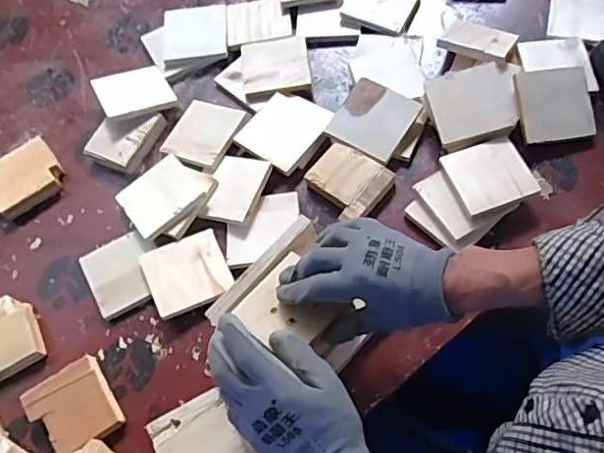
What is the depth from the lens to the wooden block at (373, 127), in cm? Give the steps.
Edge pixels: (337, 111), (407, 145)
Physical size across the view ≈ 10.0 cm
Size in the image = sqrt((407 - 337)^2 + (145 - 111)^2) = 78 px
Focal length ≈ 550 px
Depth = focal length * physical size / size in the image = 550 * 10.0 / 78 = 70.5 cm
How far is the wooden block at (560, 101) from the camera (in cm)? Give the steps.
Edge pixels: (550, 69), (560, 142)
Physical size across the view ≈ 9.4 cm
Size in the image = sqrt((560 - 550)^2 + (142 - 69)^2) = 74 px
Depth = focal length * physical size / size in the image = 550 * 9.4 / 74 = 69.9 cm
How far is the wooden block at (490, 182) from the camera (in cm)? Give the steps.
Edge pixels: (452, 186), (524, 161)
Physical size across the view ≈ 9.0 cm
Size in the image = sqrt((524 - 452)^2 + (186 - 161)^2) = 76 px
Depth = focal length * physical size / size in the image = 550 * 9.0 / 76 = 65.1 cm
